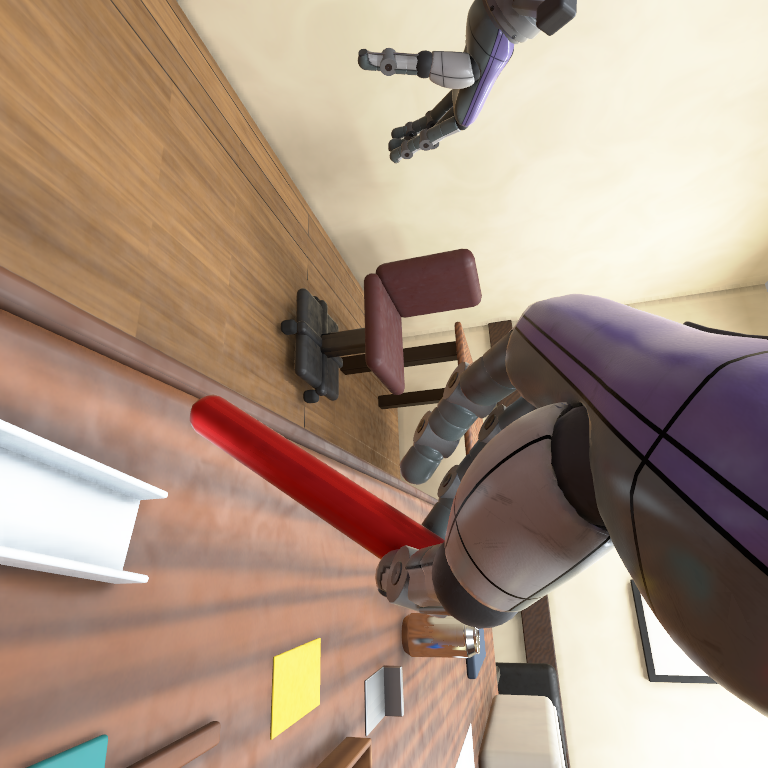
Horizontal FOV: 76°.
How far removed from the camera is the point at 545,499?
85 mm

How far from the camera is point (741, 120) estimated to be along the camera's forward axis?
229.9 centimetres

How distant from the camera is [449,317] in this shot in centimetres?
412.9

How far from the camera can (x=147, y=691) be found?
0.922ft

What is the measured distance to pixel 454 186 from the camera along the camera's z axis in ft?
8.70

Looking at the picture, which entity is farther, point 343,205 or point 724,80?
point 343,205

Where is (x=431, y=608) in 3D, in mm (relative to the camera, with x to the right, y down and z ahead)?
(13, 61, 134)

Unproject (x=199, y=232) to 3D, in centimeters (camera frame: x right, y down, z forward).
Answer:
(-63.9, -52.5, 169.4)

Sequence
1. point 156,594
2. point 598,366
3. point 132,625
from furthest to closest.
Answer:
point 156,594 → point 132,625 → point 598,366

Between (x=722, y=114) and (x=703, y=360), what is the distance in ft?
9.67

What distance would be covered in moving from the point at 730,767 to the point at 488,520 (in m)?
4.23

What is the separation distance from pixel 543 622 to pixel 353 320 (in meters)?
2.49

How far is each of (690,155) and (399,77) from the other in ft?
5.16

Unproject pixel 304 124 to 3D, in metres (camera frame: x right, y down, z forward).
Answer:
(-0.364, -1.189, 2.240)

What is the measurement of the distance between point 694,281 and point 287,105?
3.21 meters

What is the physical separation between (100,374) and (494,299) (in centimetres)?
378.7

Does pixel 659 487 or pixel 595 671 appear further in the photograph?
pixel 595 671

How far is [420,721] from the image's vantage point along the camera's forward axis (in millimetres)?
856

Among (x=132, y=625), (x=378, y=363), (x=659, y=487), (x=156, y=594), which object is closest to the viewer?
(x=659, y=487)

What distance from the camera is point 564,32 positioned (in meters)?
1.88

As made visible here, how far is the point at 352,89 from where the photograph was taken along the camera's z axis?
2080 millimetres

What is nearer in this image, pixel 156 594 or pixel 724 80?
pixel 156 594

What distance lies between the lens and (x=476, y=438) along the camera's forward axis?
2795mm
